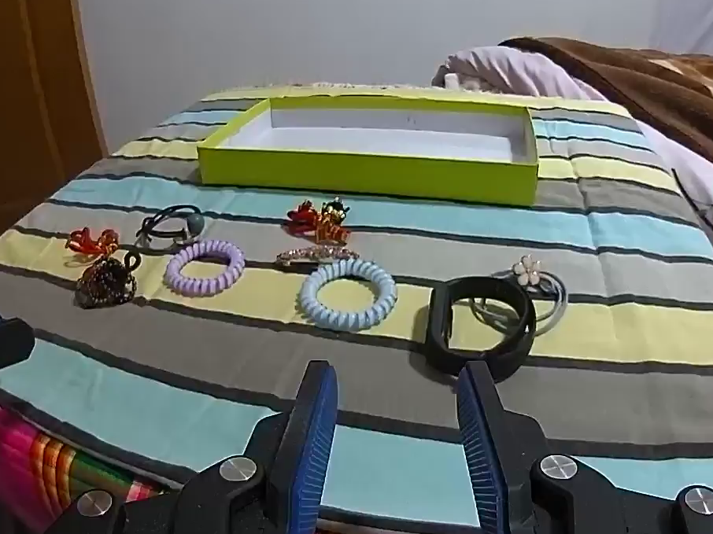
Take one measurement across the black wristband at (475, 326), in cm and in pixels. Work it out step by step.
Physical size: about 5.2 cm
Edges: (428, 321), (535, 333)
Size in the image = sqrt((535 - 428)^2 + (333 - 321)^2) = 108 px
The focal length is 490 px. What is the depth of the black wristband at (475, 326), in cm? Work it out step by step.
Depth = focal length * physical size / size in the image = 490 * 5.2 / 108 = 23.6 cm
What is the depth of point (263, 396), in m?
0.208
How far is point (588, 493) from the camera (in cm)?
6.8
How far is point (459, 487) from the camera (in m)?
0.169
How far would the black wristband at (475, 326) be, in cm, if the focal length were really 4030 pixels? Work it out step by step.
Depth = focal length * physical size / size in the image = 4030 * 5.2 / 108 = 194.0 cm
